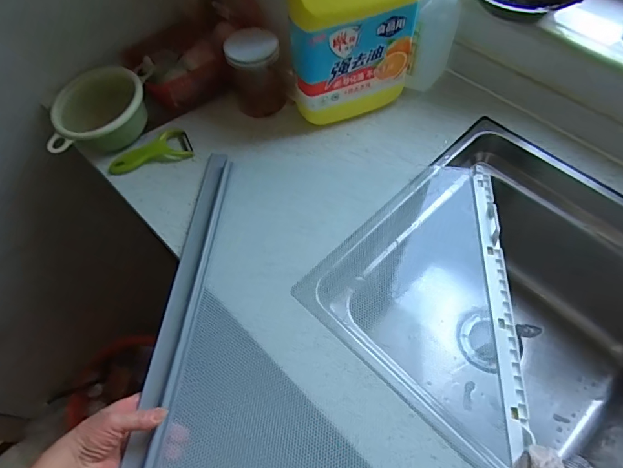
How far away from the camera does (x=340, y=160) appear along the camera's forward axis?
644mm

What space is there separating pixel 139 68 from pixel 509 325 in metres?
0.69

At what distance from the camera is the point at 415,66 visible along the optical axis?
0.68m

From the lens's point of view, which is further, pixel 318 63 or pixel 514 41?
pixel 514 41

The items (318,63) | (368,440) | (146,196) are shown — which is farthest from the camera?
(146,196)

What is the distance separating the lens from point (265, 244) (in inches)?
22.41

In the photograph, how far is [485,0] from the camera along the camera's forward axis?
1.997 feet

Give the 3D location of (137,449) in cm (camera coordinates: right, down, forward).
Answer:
(-18.4, 22.8, 43.4)

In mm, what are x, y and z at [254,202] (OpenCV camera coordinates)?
(-83, -46, 595)

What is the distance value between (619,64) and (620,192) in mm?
182

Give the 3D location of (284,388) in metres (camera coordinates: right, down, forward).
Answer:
(-0.032, 0.179, 0.477)

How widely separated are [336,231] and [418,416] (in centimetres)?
25.5

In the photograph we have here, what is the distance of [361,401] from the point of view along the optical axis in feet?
1.52

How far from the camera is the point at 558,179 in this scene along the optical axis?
633 mm

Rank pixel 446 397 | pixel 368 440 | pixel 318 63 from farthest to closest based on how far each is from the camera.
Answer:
pixel 446 397
pixel 318 63
pixel 368 440

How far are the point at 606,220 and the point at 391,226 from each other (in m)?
0.32

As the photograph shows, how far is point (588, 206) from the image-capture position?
0.62 metres

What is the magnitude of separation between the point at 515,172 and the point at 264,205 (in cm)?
40.8

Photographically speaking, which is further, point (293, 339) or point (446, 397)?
point (446, 397)

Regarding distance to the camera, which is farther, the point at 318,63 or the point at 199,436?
the point at 318,63

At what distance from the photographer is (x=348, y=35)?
21.65 inches

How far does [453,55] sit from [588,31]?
7.46 inches

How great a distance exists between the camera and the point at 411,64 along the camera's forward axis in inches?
26.69
